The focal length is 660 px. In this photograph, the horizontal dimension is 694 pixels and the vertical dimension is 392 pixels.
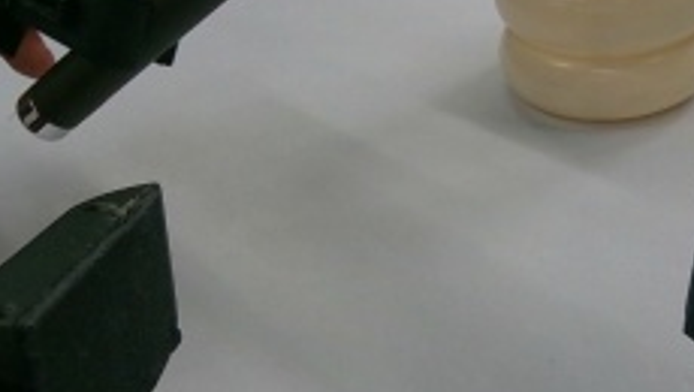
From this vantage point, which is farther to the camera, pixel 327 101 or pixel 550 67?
pixel 327 101

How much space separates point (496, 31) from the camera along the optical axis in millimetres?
390

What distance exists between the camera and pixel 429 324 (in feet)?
0.735

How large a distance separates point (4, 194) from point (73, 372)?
12.86 inches

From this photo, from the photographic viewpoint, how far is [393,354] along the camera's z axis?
0.713ft

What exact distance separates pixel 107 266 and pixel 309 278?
174mm

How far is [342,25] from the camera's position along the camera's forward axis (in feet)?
1.448

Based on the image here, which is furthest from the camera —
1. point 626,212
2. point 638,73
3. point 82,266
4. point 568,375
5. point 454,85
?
point 454,85

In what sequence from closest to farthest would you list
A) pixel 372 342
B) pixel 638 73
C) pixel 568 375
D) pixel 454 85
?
pixel 568 375
pixel 372 342
pixel 638 73
pixel 454 85

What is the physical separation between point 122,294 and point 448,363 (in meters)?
0.143

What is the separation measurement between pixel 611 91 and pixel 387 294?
0.136m

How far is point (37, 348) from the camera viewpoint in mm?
69

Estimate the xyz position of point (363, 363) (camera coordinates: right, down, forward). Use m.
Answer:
(0.006, 0.056, 0.217)

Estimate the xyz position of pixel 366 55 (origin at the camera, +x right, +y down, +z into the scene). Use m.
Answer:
(0.013, -0.084, 0.400)

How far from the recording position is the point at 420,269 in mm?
246

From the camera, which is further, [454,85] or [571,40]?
[454,85]

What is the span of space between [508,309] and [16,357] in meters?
0.179

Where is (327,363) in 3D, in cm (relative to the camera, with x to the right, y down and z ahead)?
(-0.6, 5.7, 22.1)

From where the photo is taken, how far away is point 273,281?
0.260 metres

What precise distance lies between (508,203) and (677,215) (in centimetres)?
6.4

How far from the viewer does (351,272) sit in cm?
25.4

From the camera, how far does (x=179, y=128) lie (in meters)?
0.379
